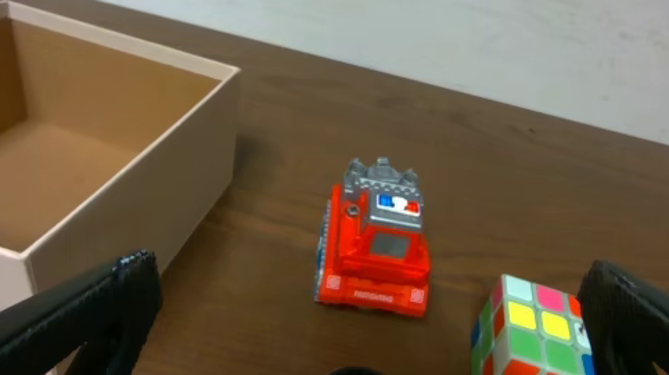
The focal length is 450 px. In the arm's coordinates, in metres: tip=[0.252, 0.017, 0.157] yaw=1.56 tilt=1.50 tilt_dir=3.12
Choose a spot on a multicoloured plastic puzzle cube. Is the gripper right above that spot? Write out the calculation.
Multicoloured plastic puzzle cube: pixel (528, 334)
Going straight down, the gripper lands: below the picture
Gap right in the picture ≈ 0.101 m
Gap up in the picture ≈ 0.082 m
Picture right, in the arm's axes = (cos(yaw), sin(yaw)) = (cos(1.56), sin(1.56)) = (0.011, 1.000)
Picture up, in the arm's axes = (-sin(yaw), cos(yaw)) = (-1.000, 0.011)
Move = gap right × picture right + gap up × picture up = 0.101 × (0.011, 1.000) + 0.082 × (-1.000, 0.011) = (-0.081, 0.102) m
Target = tip + move = (0.252, 0.017) + (-0.081, 0.102) = (0.171, 0.119) m
Length of the move = √((-0.081)² + 0.102²) = 0.130 m
Lined up (within 0.02 m)? 0.130 ≥ 0.02, so no
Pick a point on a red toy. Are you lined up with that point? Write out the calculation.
Red toy: pixel (374, 264)
Going straight down, the gripper lands: below the picture
Gap right in the picture ≈ 0.025 m
Gap up in the picture ≈ 0.127 m
Picture right, in the arm's axes = (cos(yaw), sin(yaw)) = (cos(1.56), sin(1.56)) = (0.011, 1.000)
Picture up, in the arm's axes = (-sin(yaw), cos(yaw)) = (-1.000, 0.011)
Move = gap right × picture right + gap up × picture up = 0.025 × (0.011, 1.000) + 0.127 × (-1.000, 0.011) = (-0.127, 0.026) m
Target = tip + move = (0.252, 0.017) + (-0.127, 0.026) = (0.125, 0.043) m
Length of the move = √((-0.127)² + 0.026²) = 0.130 m
Lined up (within 0.02 m)? 0.130 ≥ 0.02, so no
